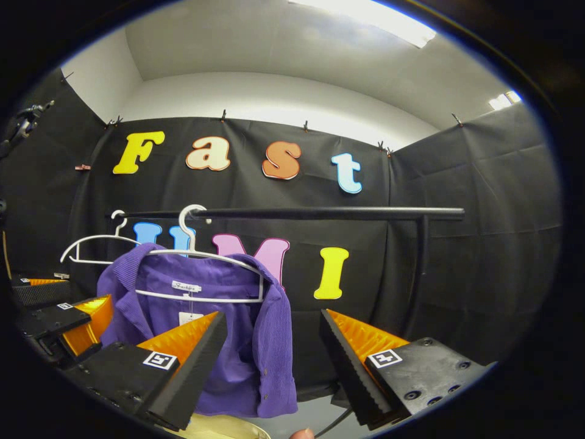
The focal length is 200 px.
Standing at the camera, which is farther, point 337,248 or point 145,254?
point 337,248

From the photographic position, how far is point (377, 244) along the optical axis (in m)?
1.03

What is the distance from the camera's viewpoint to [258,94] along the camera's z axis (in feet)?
4.48

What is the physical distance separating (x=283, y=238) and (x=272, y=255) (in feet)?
0.34

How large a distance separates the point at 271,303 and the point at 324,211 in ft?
0.69

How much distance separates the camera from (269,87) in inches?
56.53

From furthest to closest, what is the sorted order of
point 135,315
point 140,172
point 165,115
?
point 165,115
point 140,172
point 135,315

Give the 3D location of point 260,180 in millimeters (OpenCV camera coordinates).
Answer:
(-153, -217, 920)

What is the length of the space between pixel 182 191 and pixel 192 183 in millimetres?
66

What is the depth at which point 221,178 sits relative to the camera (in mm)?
870

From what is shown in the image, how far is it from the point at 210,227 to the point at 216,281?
20.50 inches

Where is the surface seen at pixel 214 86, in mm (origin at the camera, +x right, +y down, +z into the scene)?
(-656, -1392, 1273)

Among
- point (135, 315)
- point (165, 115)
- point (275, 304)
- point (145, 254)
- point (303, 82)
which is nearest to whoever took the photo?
point (135, 315)

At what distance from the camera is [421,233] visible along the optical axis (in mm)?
189

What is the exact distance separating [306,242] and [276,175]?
0.40m

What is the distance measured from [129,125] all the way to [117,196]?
0.55m

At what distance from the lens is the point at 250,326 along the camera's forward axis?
1.144ft

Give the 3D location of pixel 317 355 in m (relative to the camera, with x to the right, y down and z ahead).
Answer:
(0.159, 0.825, 0.804)

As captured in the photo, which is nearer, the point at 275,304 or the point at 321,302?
the point at 275,304

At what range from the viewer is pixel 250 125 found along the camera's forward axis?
984mm

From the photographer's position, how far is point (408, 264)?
2.919 feet

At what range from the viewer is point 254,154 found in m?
0.95

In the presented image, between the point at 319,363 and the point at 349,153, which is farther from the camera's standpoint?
the point at 349,153
